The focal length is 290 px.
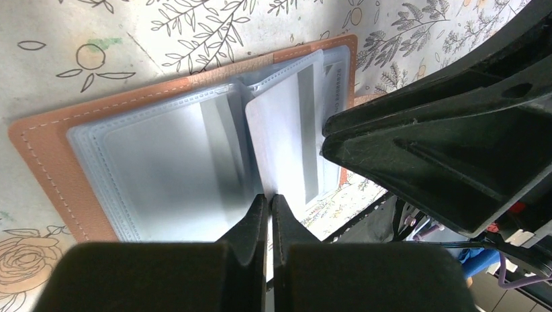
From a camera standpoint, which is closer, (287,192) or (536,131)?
(536,131)

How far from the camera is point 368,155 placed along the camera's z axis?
0.451 feet

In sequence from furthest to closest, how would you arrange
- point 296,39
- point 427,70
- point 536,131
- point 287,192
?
point 427,70, point 287,192, point 296,39, point 536,131

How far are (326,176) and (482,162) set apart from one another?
9.4 cm

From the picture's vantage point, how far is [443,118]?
115 mm

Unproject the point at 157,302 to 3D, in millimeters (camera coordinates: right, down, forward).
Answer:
(-12, 15, 30)

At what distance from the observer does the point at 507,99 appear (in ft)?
0.337

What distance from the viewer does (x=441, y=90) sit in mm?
139

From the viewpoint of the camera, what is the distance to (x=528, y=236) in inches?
4.78

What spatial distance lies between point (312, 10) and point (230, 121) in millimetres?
67

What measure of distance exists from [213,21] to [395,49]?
0.441ft

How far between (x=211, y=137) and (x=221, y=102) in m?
0.016

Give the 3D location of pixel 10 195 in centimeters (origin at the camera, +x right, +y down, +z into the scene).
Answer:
(-8.9, 1.3, 9.5)

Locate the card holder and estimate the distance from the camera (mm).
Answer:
(47, 157), 97 mm

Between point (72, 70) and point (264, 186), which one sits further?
point (264, 186)

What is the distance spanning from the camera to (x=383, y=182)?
0.460 ft

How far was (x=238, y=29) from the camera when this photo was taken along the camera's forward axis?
0.121 meters

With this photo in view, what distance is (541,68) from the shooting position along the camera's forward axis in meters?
0.102

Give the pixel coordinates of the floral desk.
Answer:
(191, 29)
